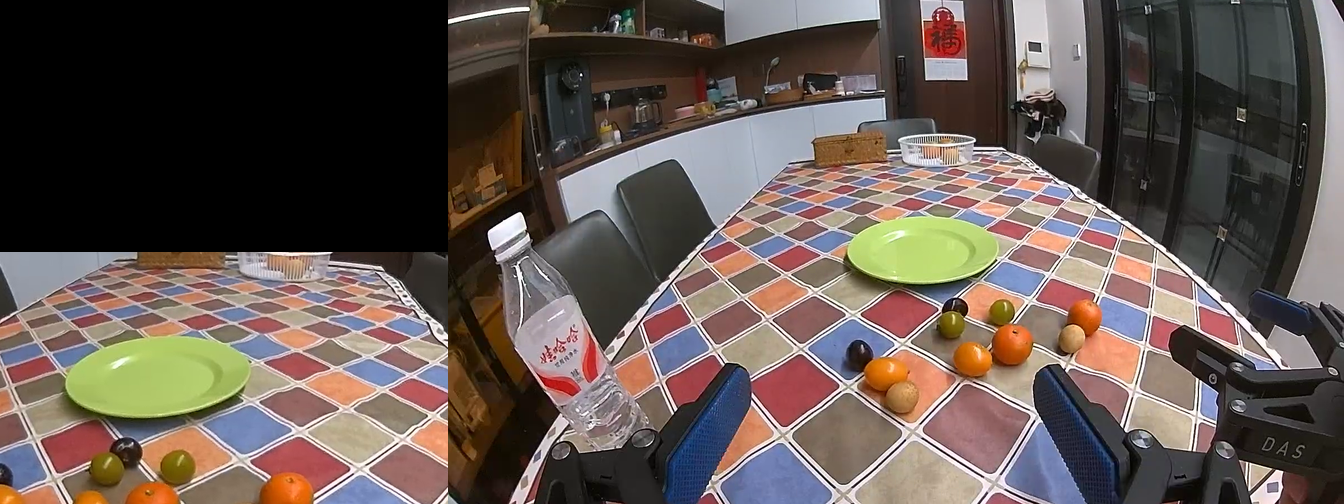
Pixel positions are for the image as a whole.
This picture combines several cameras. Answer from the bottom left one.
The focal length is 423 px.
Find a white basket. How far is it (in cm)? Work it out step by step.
Pixel: (283, 259)
Opposite edges: (237, 257), (329, 263)
Size in pixels = √((329 − 237)² + (263 − 257)²) = 92 px
Actual size ≈ 23.7 cm
Depth = focal length × actual size / size in pixels = 423 × 23.7 / 92 = 109.0 cm
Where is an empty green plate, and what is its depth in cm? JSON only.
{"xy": [157, 376], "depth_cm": 51.2}
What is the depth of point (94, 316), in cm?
75.8
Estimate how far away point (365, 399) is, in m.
0.483
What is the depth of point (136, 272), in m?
1.122
